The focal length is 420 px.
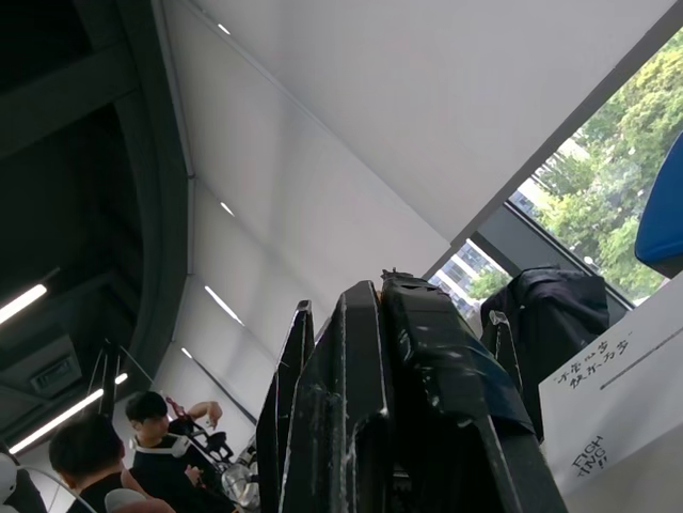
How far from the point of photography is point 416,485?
0.064 meters

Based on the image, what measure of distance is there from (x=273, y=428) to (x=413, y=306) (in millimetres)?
37

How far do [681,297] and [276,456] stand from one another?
6.36 inches

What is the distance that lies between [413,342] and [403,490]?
0.023 meters

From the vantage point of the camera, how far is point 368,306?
0.077 metres

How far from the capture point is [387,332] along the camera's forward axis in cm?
7.2

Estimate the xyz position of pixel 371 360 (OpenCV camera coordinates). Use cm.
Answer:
(0.5, 1.5, 6.2)

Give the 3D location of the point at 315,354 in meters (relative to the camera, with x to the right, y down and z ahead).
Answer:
(-0.003, 0.015, 0.067)

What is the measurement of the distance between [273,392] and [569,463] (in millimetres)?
119

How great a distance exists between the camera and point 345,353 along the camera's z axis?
0.063 meters

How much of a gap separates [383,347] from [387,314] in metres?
0.010

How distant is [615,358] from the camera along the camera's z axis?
170 mm

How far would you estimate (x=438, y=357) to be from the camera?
6.1cm

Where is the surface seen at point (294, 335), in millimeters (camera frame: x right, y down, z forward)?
(-10, 18, 100)

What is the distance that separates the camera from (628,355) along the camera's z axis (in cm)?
16.3

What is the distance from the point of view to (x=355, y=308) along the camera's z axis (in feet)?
0.250

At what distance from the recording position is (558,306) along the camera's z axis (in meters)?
0.815
